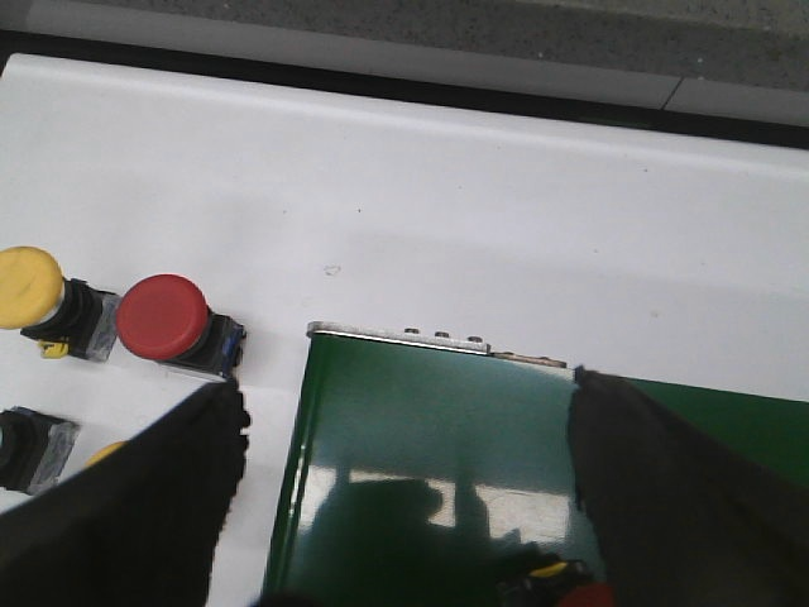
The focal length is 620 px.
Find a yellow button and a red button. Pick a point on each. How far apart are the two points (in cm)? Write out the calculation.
Yellow button: at (28, 285), depth: about 26.9 cm
Red button: at (162, 318), depth: about 26.4 cm
Difference in the image plane: about 6.0 cm
Depth difference = 26.9 - 26.4 = 0.5 cm
Distance = sqrt(difference in the image plane^2 + depth difference^2) = sqrt(6.0^2 + 0.5^2) = 6.0 cm
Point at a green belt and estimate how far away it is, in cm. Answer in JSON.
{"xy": [430, 431], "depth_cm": 25.8}
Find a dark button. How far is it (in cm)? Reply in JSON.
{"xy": [19, 443], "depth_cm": 27.9}
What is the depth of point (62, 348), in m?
0.300
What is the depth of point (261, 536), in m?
0.306
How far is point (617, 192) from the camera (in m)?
0.369
